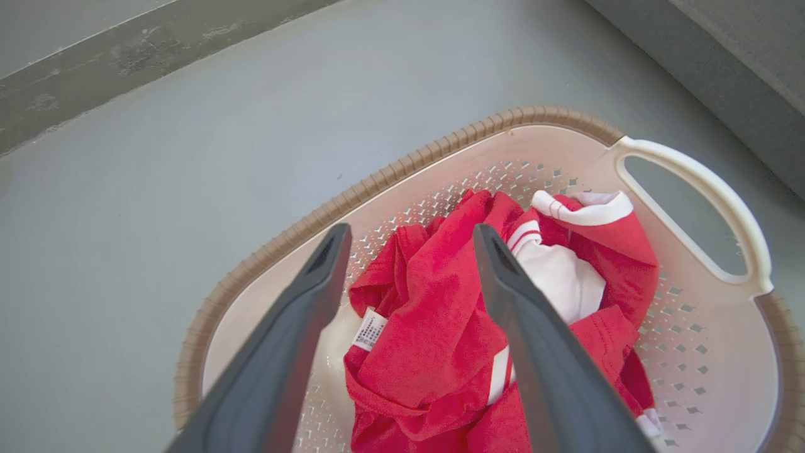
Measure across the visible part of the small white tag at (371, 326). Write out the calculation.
Actual size: about 2.6 cm
Edges: (361, 348), (378, 313)
Size in pixels = sqrt((378 - 361)^2 + (348 - 313)^2) = 39 px
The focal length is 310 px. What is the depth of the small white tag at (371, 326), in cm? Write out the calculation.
Distance = focal length * actual size / size in pixels = 310 * 2.6 / 39 = 20.7 cm
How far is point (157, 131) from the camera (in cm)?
35.9
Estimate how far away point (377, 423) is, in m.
0.232
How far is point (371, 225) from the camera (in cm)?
19.1
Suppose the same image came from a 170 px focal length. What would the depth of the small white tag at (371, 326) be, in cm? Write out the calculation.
Distance = focal length * actual size / size in pixels = 170 * 2.6 / 39 = 11.3 cm
